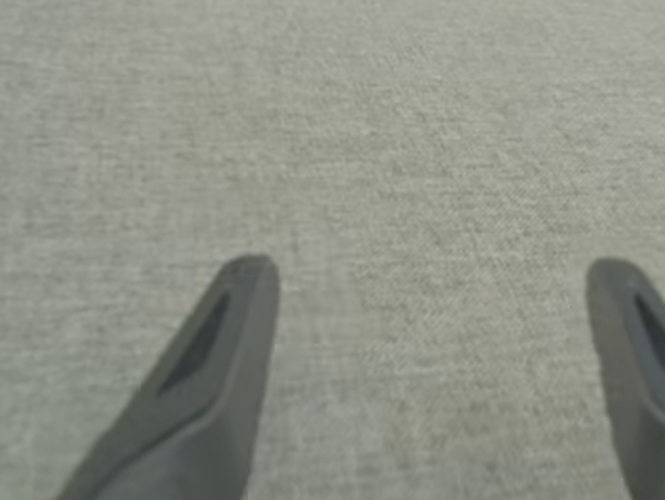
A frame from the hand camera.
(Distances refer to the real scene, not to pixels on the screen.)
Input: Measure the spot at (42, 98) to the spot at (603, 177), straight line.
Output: approx. 0.118m
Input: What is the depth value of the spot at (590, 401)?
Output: approx. 0.125m
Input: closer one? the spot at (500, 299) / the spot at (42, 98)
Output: the spot at (500, 299)
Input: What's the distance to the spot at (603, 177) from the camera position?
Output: approx. 0.171m
